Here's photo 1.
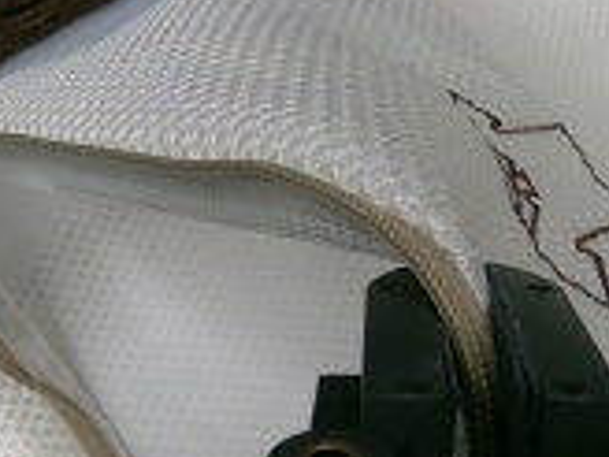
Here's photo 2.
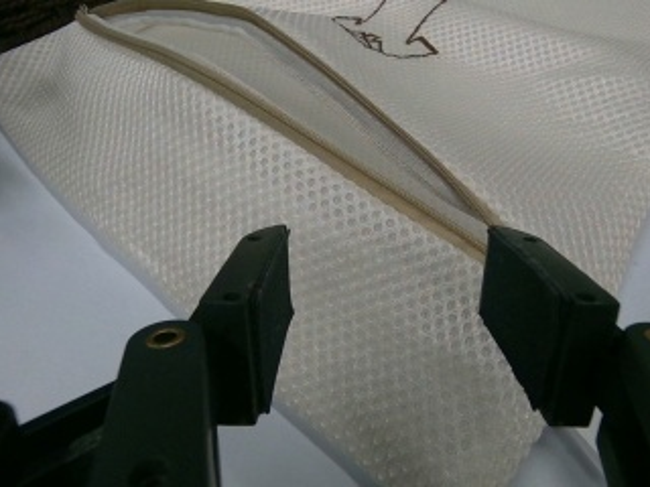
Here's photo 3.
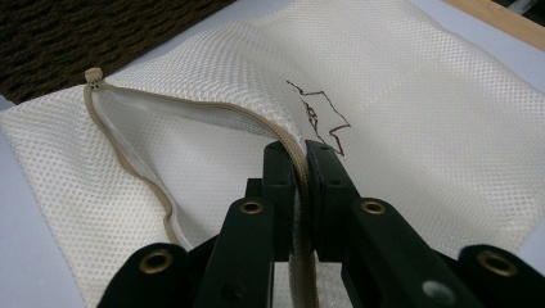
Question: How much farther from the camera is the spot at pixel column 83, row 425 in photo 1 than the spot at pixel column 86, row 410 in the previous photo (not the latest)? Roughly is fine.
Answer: 0.15 m

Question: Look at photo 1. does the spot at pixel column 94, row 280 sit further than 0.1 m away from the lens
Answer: yes

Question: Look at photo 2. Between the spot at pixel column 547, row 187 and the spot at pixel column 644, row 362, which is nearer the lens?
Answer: the spot at pixel column 644, row 362

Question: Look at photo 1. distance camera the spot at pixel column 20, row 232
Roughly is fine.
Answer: 0.23 m

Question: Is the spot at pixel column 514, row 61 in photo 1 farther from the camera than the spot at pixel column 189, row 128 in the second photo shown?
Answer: yes

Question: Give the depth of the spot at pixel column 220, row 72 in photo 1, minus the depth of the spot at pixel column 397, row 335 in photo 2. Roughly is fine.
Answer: 0.04 m

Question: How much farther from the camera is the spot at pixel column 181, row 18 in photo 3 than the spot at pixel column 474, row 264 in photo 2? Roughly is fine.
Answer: 0.15 m

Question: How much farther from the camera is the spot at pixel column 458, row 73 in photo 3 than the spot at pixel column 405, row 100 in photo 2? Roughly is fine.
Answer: 0.06 m

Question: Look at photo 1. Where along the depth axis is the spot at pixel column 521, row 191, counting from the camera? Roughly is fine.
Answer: 0.24 m

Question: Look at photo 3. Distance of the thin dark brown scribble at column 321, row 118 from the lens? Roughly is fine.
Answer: 0.23 m

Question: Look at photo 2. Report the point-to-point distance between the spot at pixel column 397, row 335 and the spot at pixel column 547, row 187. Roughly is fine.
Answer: 0.08 m

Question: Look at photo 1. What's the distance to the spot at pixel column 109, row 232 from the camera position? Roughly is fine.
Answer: 0.24 m

